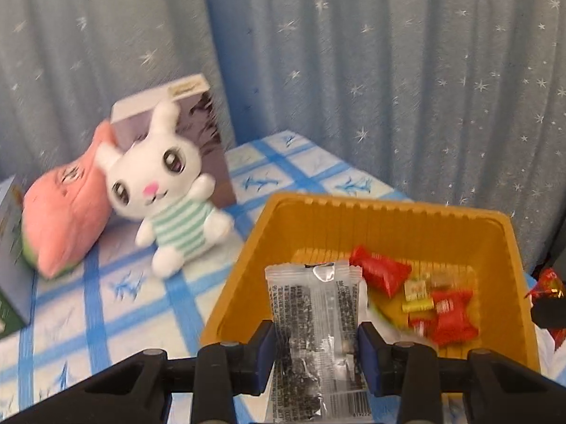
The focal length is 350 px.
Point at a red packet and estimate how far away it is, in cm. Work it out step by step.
Location: (385, 273)
Edge pixels: (352, 252), (403, 283)
Apparent span = √((403 − 352)² + (283 − 252)²) = 60 px
Actual span ≈ 6.5 cm
Depth = focal length × actual span / apparent span = 350 × 6.5 / 60 = 37.9 cm
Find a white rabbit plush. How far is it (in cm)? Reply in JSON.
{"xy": [156, 184], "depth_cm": 36.5}
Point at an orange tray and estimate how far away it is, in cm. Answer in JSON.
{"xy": [466, 244], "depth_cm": 37.6}
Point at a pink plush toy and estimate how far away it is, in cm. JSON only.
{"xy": [67, 207], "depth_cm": 39.1}
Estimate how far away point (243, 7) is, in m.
0.551
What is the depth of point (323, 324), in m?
0.148
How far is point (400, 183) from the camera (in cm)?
83.7
